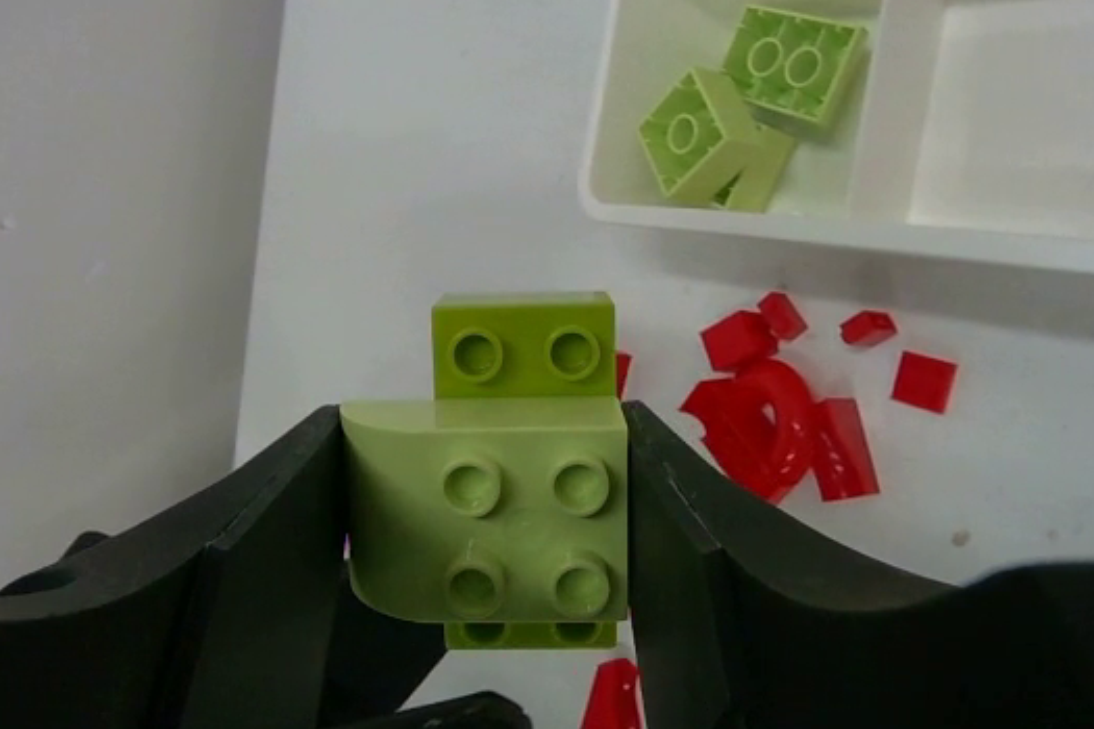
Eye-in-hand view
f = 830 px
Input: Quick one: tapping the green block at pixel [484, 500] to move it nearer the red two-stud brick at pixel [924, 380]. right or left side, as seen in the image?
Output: left
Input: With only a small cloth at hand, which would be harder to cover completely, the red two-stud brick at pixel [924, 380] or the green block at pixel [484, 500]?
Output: the green block
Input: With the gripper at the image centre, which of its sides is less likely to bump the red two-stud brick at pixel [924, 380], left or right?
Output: left
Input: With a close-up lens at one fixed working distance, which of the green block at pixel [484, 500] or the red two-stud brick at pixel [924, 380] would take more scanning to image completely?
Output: the green block
